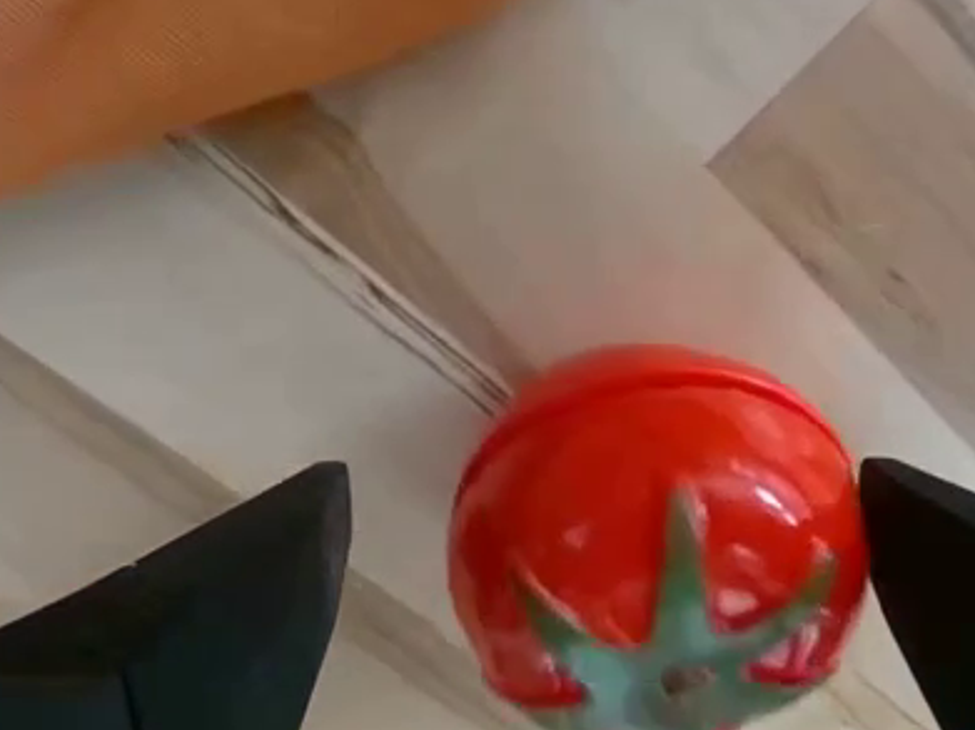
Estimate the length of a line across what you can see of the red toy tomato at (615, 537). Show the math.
Actual size ~ 5.0 cm
Opposite edges: (458, 493), (859, 606)
Size in pixels = sqrt((859 - 458)**2 + (606 - 493)**2) = 417 px
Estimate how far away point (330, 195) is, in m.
0.11
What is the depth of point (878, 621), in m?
0.16
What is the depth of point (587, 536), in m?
0.09
